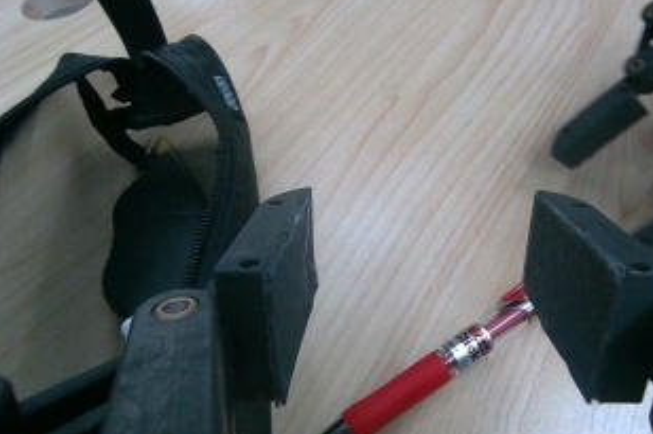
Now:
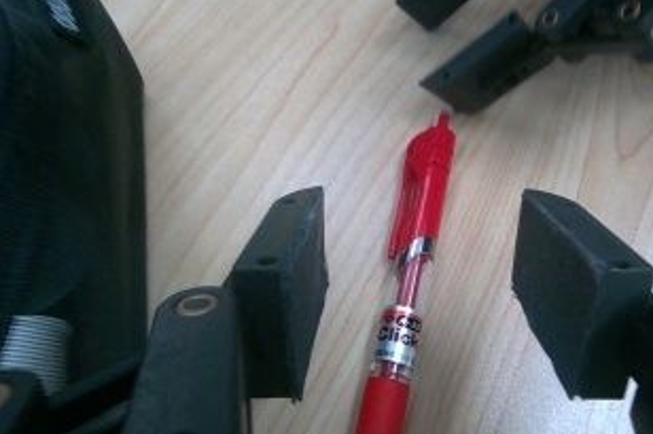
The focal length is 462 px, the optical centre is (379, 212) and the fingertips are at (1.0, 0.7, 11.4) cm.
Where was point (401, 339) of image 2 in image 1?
[467, 348]
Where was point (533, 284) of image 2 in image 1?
[546, 287]
